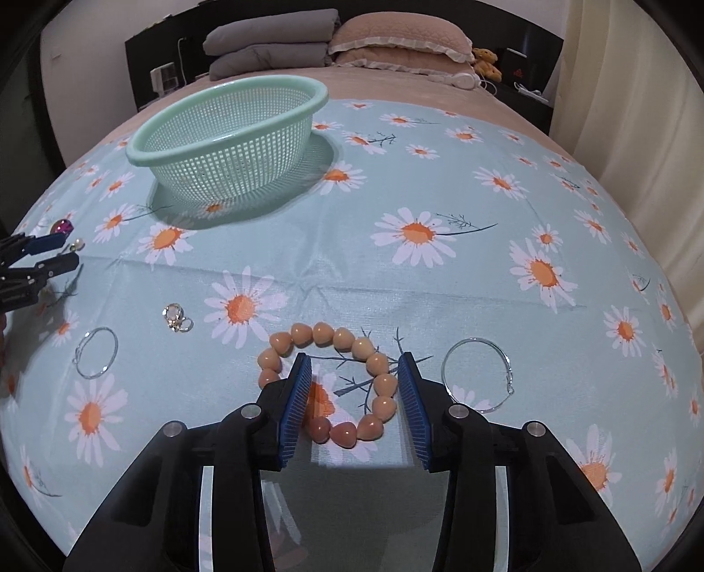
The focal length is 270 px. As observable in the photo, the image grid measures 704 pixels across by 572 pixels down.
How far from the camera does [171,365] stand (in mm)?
133

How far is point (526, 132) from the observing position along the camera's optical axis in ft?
1.564

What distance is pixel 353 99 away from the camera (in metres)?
0.439

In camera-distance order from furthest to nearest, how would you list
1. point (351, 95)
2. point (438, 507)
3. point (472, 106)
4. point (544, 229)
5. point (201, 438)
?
point (472, 106) → point (351, 95) → point (544, 229) → point (438, 507) → point (201, 438)

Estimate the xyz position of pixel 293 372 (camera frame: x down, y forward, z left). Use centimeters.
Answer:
(3.2, 10.3, 2.3)

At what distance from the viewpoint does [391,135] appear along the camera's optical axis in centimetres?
31.3

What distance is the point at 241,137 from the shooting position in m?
0.152

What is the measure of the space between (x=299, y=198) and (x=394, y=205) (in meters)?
0.079

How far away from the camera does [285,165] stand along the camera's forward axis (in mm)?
225

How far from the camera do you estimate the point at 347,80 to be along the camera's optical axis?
2.008ft

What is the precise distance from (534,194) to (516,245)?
118mm

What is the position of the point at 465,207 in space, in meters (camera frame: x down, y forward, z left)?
(-0.075, 0.215, -0.101)

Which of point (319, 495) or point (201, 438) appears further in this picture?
point (319, 495)

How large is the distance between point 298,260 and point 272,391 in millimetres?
105

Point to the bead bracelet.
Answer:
(328, 383)

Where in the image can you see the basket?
(229,132)

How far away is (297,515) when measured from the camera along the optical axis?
90 mm

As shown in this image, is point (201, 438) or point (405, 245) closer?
point (201, 438)

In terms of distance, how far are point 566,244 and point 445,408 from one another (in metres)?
0.225
